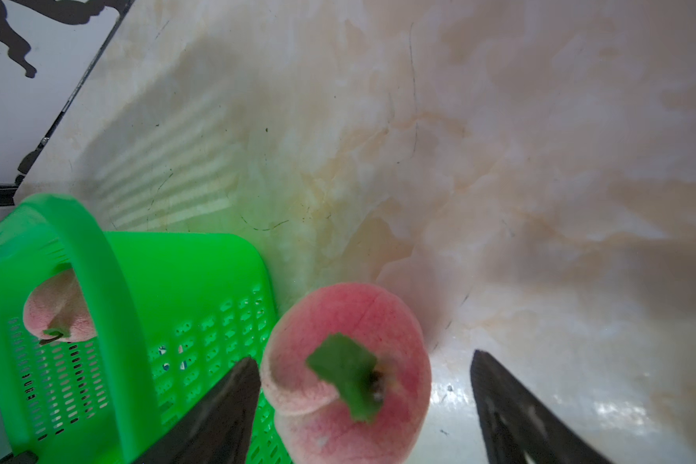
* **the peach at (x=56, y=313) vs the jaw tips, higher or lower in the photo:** higher
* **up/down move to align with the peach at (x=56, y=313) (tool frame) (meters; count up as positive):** -0.11
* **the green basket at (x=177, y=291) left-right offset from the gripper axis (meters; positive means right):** -0.09
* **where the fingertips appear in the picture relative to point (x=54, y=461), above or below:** above
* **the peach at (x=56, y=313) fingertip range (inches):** 14
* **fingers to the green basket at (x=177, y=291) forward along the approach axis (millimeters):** 35
